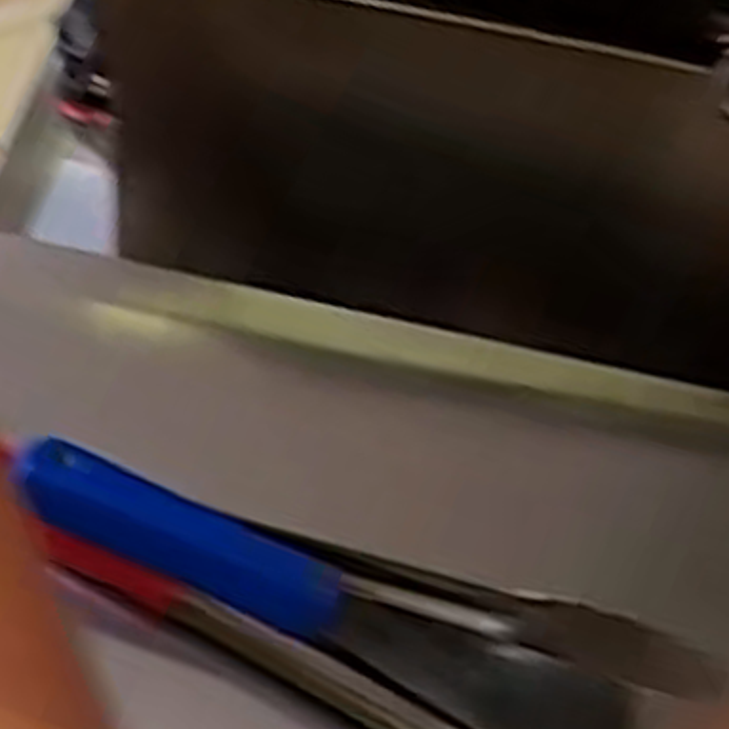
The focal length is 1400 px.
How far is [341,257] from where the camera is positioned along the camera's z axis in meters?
0.657

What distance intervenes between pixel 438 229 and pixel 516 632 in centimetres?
19.8

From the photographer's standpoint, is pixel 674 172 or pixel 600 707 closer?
pixel 600 707

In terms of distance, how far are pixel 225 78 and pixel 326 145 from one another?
0.053 meters

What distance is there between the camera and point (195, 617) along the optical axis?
18.68 inches

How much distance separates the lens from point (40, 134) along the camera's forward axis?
753 mm

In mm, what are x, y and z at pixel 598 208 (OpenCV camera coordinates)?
(96, -65, 594)

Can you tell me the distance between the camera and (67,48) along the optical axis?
73.3 centimetres

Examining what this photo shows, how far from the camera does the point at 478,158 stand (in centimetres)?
58.9

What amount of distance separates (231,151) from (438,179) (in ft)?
0.308

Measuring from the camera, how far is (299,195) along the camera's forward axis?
0.634 m

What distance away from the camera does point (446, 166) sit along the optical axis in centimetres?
59.8

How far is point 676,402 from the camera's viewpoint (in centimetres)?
67.2

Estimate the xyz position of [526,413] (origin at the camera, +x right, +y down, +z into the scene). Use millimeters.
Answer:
(76, 23, 684)

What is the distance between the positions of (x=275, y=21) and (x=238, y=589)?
0.225 m

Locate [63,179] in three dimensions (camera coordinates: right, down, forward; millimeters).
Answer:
(-162, -100, 744)

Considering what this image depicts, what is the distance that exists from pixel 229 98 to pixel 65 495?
0.693ft

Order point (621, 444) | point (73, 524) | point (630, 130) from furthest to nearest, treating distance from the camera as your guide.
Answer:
point (621, 444)
point (630, 130)
point (73, 524)

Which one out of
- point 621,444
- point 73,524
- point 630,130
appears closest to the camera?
point 73,524

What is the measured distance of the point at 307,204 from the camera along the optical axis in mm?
638

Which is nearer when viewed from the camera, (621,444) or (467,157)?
(467,157)

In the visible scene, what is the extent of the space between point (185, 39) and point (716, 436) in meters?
0.315
